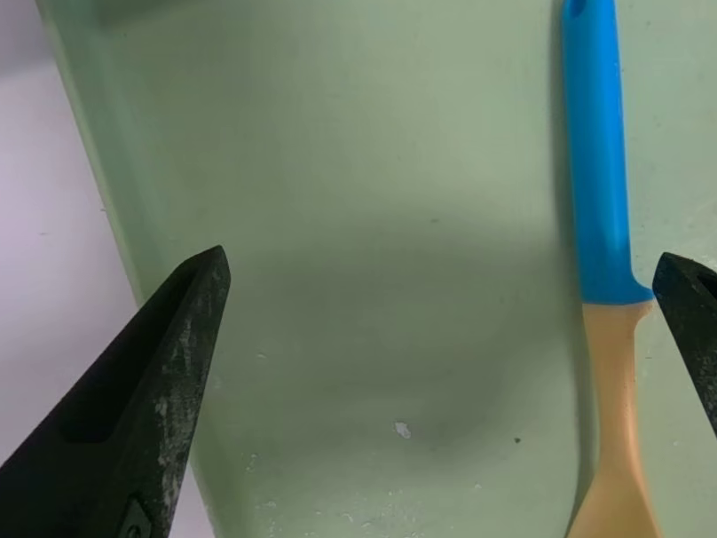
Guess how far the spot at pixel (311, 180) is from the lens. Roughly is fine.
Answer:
Roughly 16 centimetres from the viewpoint.
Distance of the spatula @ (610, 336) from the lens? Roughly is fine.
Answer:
About 14 centimetres from the camera.
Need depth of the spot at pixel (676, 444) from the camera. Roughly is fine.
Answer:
Depth: 15 centimetres.
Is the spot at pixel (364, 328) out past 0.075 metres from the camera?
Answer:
yes
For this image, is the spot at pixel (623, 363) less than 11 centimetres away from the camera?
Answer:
no
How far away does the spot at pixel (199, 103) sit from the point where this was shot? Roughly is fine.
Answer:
It's roughly 16 centimetres from the lens.
